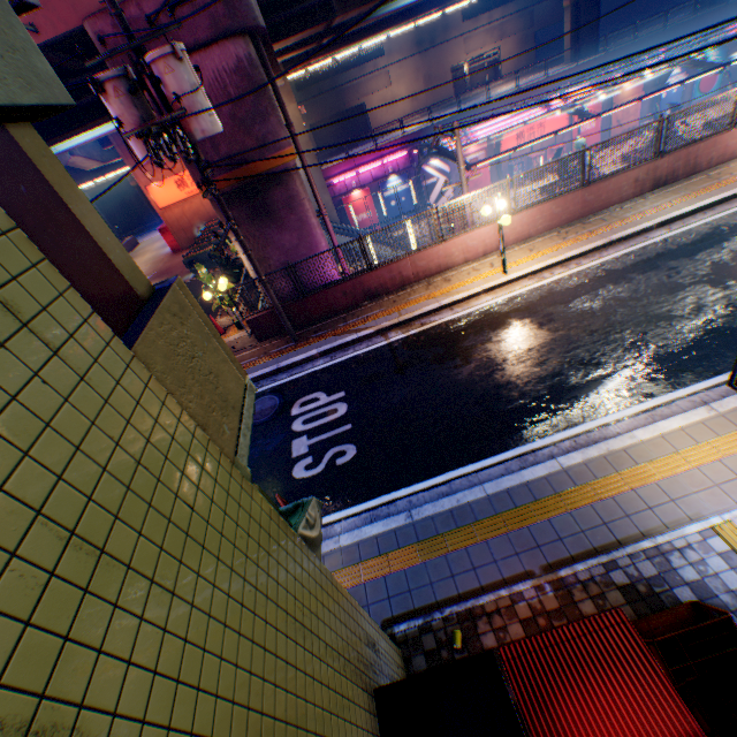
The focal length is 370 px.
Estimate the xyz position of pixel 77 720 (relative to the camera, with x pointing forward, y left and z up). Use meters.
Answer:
(1.08, 0.85, -1.03)

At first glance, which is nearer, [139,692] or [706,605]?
[139,692]

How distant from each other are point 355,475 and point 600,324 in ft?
22.8

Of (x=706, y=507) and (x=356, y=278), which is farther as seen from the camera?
(x=356, y=278)

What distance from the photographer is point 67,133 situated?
13539 millimetres

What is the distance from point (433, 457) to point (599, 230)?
9.74 metres

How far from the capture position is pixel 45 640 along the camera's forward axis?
1072 mm

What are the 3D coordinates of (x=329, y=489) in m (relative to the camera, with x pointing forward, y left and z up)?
(7.84, 0.82, -2.58)

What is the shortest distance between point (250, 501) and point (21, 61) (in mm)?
2716

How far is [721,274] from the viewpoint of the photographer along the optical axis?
898 centimetres

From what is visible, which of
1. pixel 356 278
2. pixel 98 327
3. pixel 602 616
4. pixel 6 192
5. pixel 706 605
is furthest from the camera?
pixel 356 278

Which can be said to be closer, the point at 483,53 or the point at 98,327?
the point at 98,327

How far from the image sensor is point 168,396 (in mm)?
2078

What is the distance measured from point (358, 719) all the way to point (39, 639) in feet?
9.58

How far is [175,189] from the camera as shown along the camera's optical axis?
26156mm

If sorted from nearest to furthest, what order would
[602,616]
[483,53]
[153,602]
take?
[153,602], [602,616], [483,53]

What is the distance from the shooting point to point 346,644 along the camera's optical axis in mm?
3277

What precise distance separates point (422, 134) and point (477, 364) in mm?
29036

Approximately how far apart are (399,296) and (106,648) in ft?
40.1

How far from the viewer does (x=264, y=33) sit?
10242 mm

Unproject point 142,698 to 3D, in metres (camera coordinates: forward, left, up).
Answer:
(1.29, 0.79, -1.15)

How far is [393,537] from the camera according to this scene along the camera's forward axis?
6406mm

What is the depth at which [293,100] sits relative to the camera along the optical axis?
2459 cm
